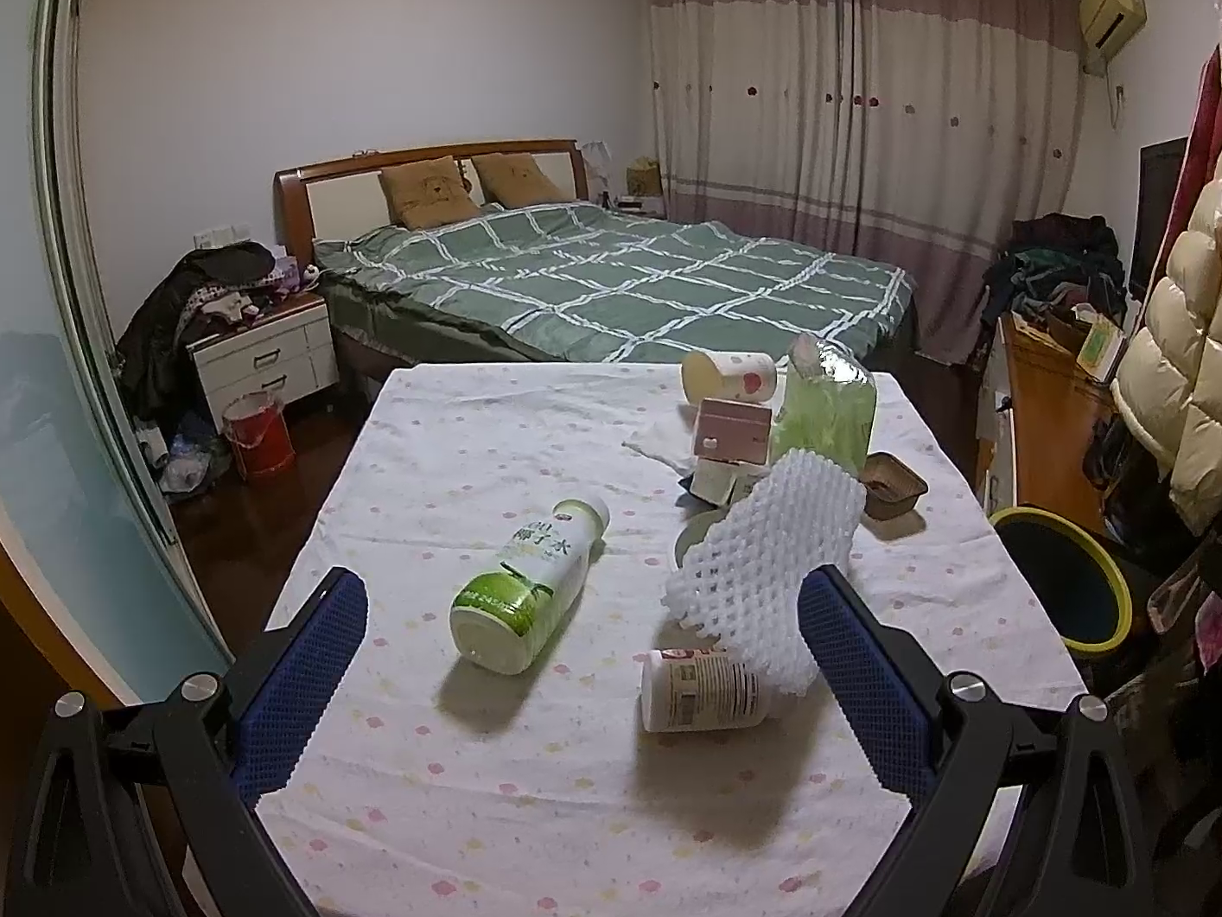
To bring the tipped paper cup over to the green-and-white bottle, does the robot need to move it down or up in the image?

down

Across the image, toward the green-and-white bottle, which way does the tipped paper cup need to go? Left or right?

left

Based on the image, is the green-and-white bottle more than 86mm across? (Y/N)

N

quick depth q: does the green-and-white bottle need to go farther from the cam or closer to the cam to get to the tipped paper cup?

farther

